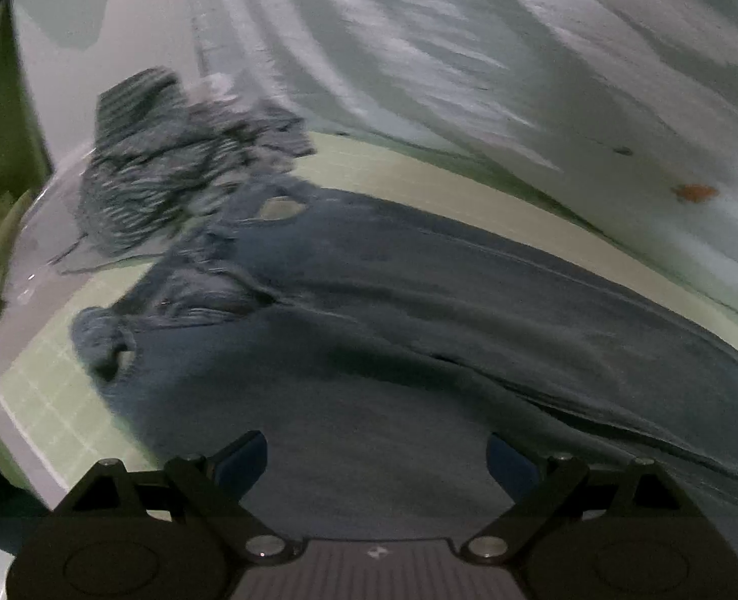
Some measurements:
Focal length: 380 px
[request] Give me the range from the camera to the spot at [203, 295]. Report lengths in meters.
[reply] 0.328 m
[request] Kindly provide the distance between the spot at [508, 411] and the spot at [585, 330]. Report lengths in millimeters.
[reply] 165 mm
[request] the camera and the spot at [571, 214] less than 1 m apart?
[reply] yes
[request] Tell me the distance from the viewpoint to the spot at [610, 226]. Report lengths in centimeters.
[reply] 47.9 cm
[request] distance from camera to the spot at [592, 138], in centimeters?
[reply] 40.2 cm
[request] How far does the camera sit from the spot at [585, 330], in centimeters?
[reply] 35.4 cm
